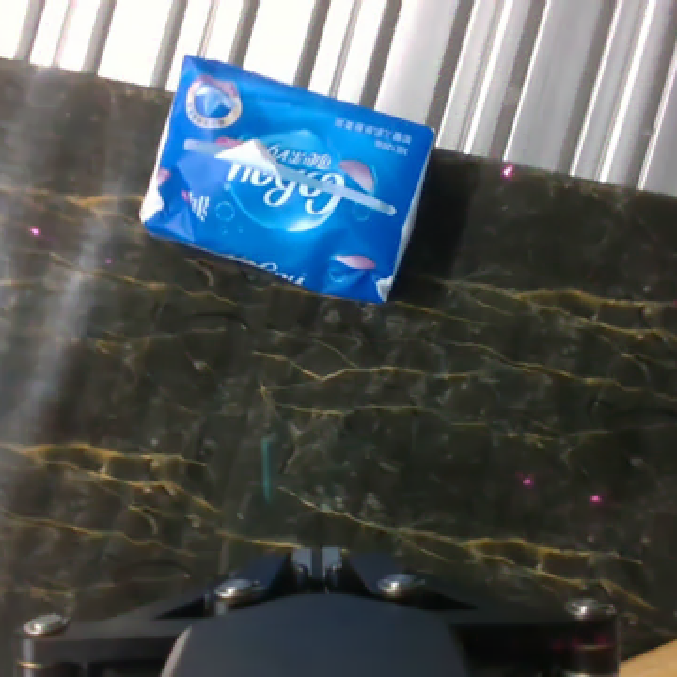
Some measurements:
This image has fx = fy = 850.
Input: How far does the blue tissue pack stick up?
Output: ~0.058 metres.
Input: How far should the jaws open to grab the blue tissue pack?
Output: ~0.096 metres.
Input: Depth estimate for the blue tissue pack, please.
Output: ~0.436 metres.
